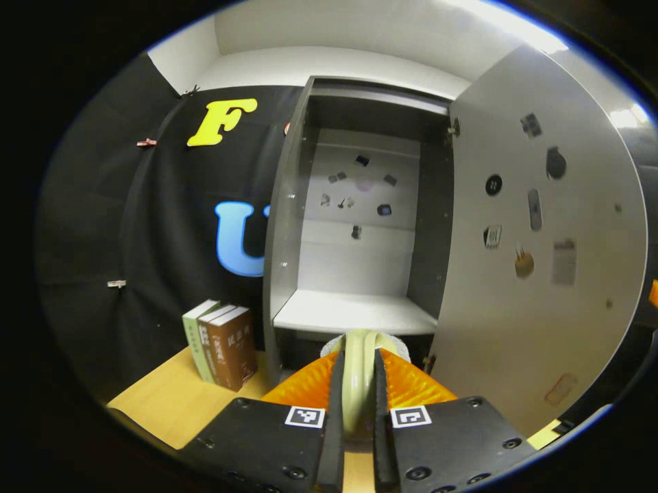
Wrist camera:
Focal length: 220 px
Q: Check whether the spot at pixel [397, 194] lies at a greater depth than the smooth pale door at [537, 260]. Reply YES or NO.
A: YES
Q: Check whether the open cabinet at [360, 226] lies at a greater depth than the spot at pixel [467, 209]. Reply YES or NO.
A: YES
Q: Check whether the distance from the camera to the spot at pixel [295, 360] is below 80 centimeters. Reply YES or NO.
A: YES
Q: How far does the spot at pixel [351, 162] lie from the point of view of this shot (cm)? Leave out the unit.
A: 67.7
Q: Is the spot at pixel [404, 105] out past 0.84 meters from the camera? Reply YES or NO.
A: NO
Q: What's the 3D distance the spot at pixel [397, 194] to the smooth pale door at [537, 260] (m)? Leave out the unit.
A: 0.547
